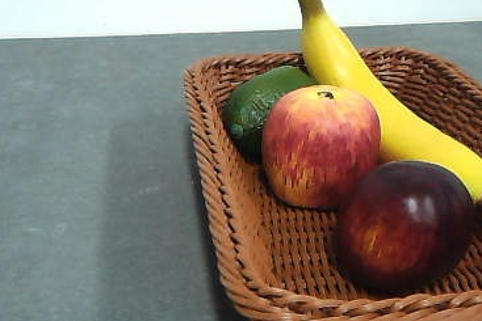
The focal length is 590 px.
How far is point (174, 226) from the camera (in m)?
0.371
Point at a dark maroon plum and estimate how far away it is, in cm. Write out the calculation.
Pixel: (405, 226)
Edges: (366, 288), (441, 168)
Apparent size = √((441 − 366)² + (288 − 168)²) = 142 px
Physical size ≈ 6.8 cm
Depth = focal length × physical size ÷ apparent size = 590 × 6.8 ÷ 142 = 28.3 cm
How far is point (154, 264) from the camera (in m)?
0.339
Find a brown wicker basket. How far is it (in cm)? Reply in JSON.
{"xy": [398, 315], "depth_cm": 21.5}
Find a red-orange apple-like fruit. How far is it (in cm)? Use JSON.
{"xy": [319, 146], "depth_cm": 32.9}
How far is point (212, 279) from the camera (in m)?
0.326
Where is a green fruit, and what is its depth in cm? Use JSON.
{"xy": [256, 104], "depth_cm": 39.2}
